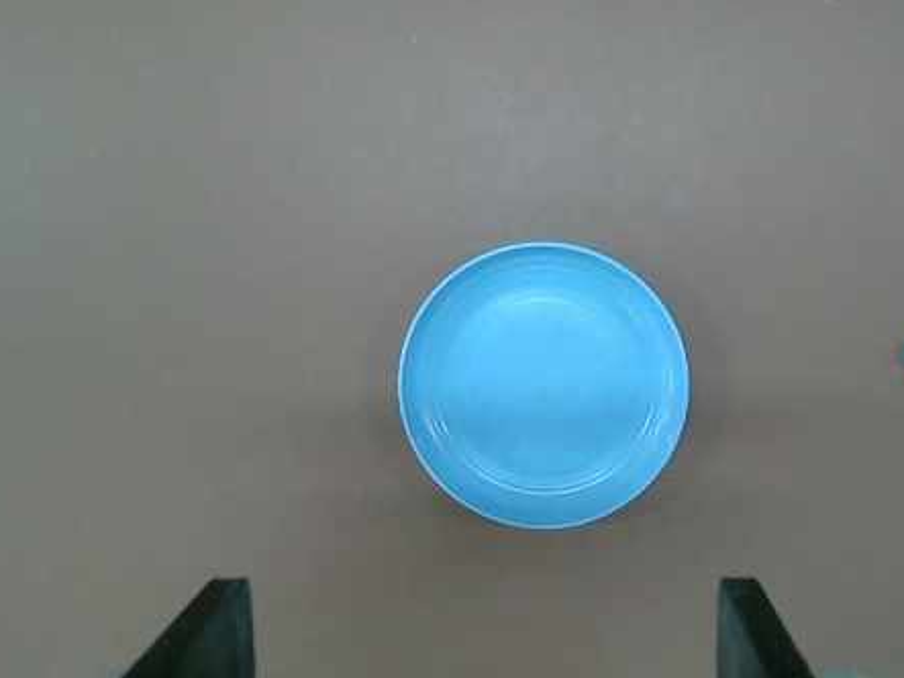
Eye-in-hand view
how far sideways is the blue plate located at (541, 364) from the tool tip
Looks like 1.3 centimetres right.

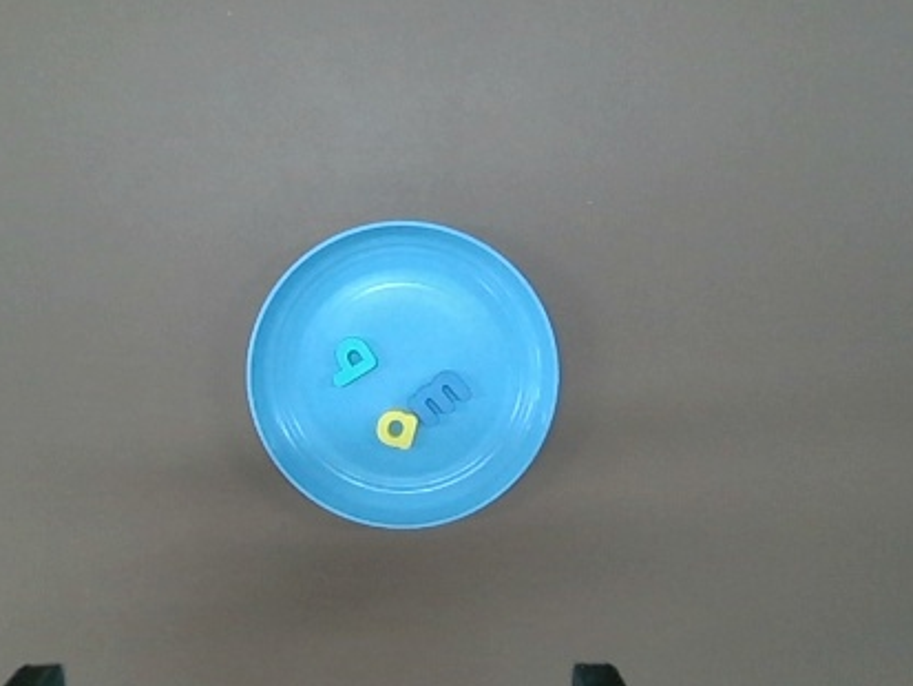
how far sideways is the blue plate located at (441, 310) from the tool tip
Looks like 5.2 centimetres right.

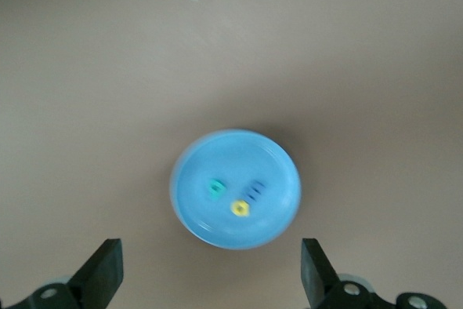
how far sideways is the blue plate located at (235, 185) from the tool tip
Looks like 1.5 centimetres right.

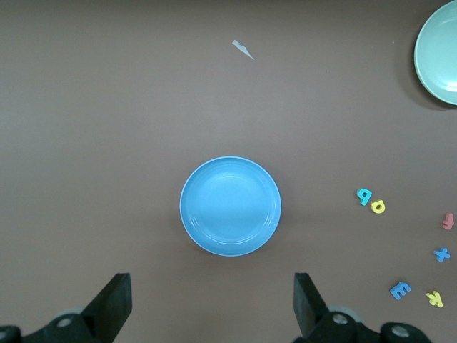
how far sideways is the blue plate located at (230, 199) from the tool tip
Looks like 1.0 centimetres right.

